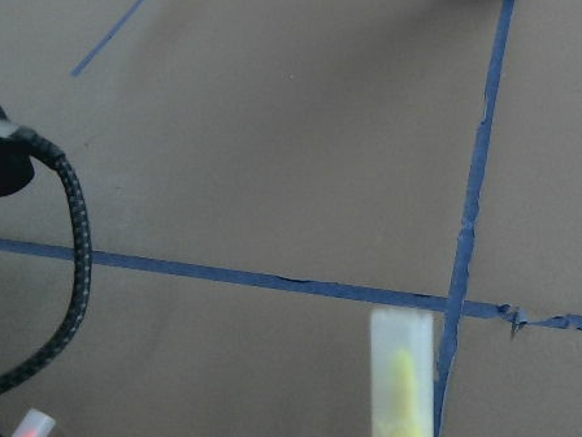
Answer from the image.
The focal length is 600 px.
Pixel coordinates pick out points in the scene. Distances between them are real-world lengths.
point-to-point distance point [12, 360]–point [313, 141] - 25.2cm
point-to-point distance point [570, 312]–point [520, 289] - 3.0cm
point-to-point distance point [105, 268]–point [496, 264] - 25.6cm
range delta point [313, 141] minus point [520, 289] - 12.8cm
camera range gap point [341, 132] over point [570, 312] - 14.6cm
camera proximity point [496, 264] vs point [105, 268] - point [496, 264]
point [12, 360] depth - 38.0cm
